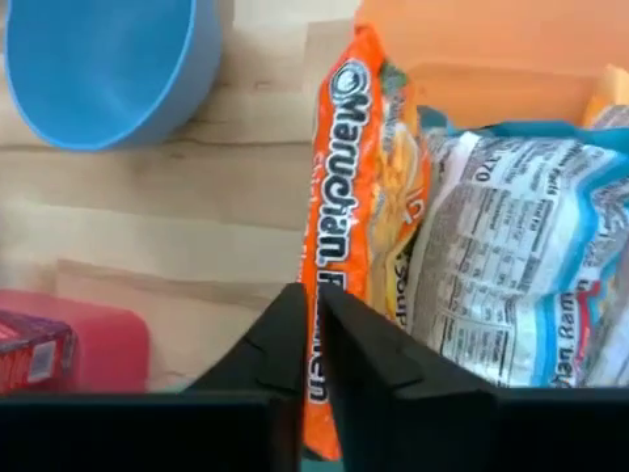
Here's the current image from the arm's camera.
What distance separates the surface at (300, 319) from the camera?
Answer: Approx. 8.2 centimetres.
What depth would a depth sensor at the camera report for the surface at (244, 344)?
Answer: Approx. 7.2 centimetres.
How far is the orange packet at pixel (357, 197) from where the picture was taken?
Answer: Approx. 12.4 centimetres.
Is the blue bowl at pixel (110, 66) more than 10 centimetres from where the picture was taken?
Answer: Yes.
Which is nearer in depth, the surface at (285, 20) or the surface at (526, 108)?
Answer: The surface at (526, 108).
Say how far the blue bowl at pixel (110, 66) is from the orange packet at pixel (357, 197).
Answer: Approx. 25.8 centimetres.
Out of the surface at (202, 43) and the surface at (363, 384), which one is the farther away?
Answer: The surface at (202, 43).
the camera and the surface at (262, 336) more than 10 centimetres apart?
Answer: No.
